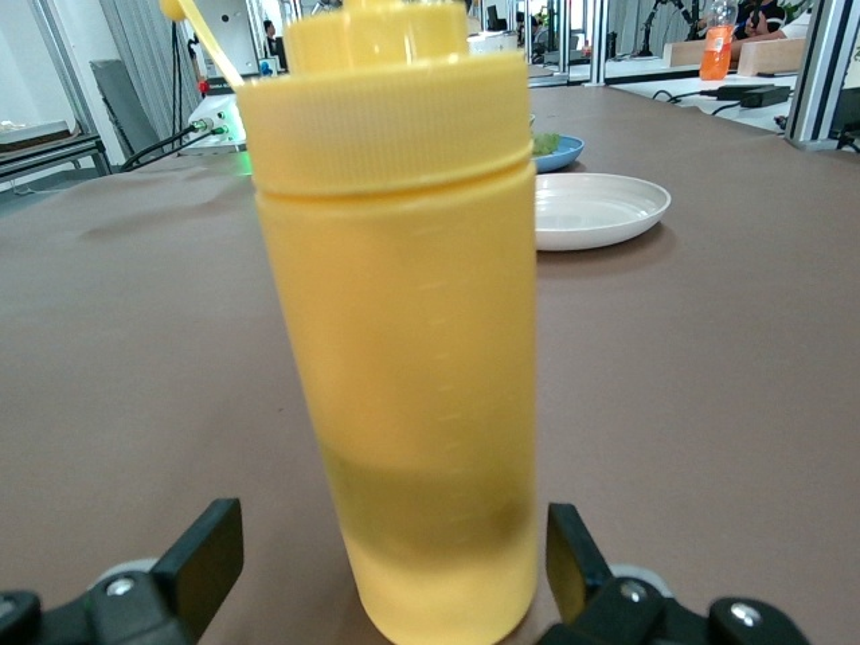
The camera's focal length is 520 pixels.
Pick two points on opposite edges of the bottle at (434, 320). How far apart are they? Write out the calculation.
Physical size ≈ 5.6 cm
Edges: (290, 332), (533, 313)
Size in pixels = sqrt((533 - 290)^2 + (332 - 313)^2) = 244 px
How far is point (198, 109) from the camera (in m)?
1.176
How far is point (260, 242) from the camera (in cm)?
54.4
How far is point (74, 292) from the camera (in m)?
0.471
